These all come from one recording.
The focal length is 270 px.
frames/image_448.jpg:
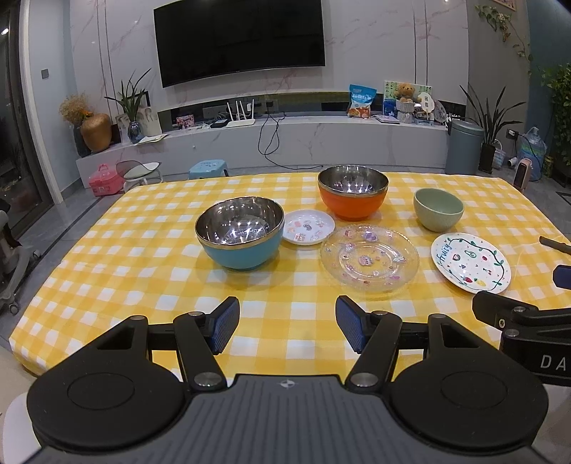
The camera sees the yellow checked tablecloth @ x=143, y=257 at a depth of 42.3 cm.
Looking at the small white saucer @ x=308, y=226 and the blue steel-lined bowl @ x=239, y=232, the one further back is the small white saucer.
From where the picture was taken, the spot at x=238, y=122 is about 172.8 cm away.
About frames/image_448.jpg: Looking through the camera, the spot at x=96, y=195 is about 172.5 cm away.
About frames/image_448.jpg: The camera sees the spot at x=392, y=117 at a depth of 168.8 cm.
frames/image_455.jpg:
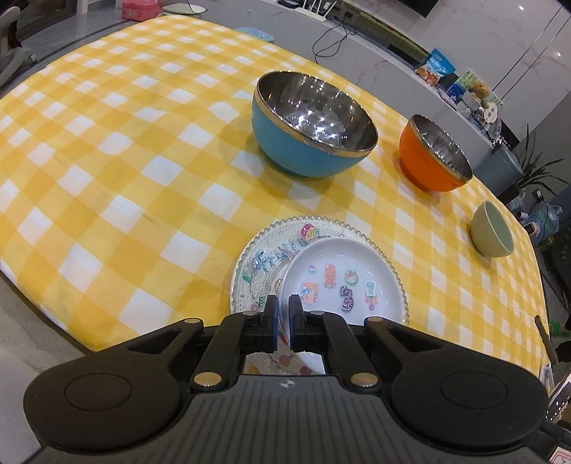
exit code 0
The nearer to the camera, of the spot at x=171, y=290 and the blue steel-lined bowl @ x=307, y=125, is the spot at x=171, y=290.
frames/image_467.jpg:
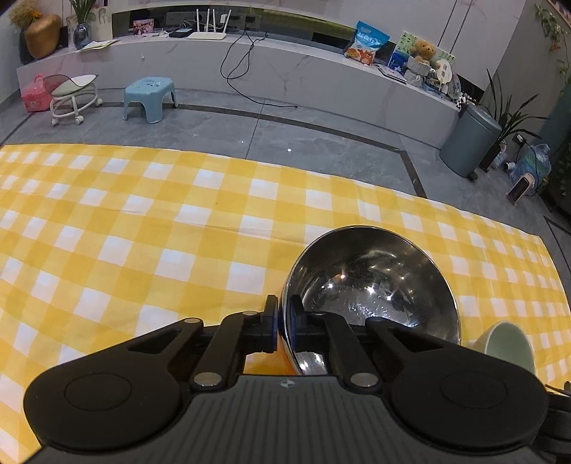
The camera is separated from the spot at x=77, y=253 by 19.0 cm.
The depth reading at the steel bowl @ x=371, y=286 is 18.2 cm.
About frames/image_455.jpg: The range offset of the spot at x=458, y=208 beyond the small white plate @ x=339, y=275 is 20.7 cm.
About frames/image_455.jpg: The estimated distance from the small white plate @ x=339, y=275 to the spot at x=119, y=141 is 23.9 cm.
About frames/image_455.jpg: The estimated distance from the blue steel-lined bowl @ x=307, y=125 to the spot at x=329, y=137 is 2.7 cm.
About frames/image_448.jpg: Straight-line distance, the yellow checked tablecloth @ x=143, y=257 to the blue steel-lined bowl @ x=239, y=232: 18.8 cm.
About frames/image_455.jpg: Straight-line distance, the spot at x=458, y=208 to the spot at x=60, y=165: 55.7 cm.
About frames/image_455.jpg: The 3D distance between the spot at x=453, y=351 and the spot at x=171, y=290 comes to 17.2 cm.
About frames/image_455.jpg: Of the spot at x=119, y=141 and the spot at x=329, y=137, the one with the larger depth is the spot at x=329, y=137.
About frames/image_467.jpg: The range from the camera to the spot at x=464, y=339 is 20.8 cm.
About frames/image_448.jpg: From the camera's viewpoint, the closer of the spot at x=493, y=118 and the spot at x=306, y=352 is the spot at x=306, y=352.
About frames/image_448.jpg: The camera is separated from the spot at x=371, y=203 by 41.9 cm.
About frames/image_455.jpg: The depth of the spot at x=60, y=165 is 17.8 cm.
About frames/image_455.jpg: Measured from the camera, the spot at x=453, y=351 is 6.3 cm away.
